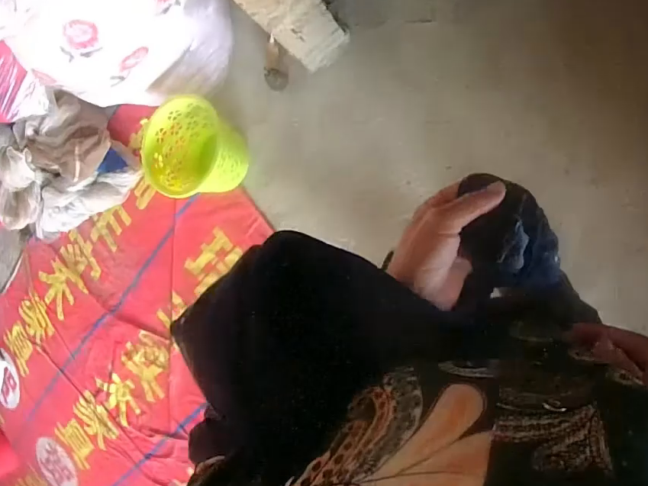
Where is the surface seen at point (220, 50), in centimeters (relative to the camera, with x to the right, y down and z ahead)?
(-35.0, -56.3, 134.6)

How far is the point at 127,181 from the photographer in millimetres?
1604

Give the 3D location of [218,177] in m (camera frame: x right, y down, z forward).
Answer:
(-0.308, -0.174, 1.315)

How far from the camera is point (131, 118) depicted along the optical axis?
58.90 inches

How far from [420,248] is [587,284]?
110.5cm

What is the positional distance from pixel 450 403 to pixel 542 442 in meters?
0.056

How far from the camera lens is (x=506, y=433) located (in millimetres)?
214

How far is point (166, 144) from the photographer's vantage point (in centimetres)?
127.4

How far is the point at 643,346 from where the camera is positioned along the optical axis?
309 millimetres

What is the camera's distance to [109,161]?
1539 millimetres

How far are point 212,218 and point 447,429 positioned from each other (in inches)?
55.18

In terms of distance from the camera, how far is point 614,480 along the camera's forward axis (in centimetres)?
18.2

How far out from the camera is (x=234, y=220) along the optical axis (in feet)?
4.937

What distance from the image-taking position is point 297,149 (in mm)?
1407

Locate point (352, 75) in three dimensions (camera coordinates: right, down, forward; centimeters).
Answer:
(7.3, -50.1, 136.1)
